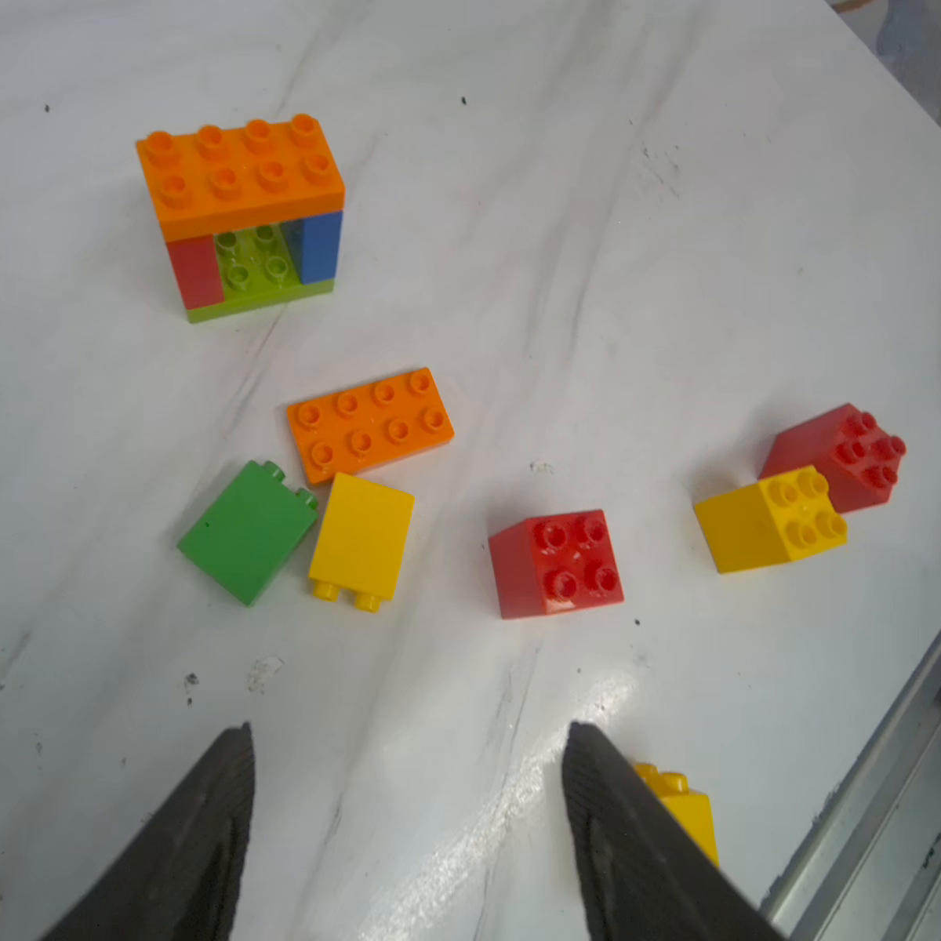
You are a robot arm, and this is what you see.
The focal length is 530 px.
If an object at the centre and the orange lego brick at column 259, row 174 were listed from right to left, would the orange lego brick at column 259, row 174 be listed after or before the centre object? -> after
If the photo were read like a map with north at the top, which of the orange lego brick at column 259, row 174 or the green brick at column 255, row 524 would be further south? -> the green brick
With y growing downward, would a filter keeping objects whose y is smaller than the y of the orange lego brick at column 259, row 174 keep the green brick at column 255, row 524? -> no
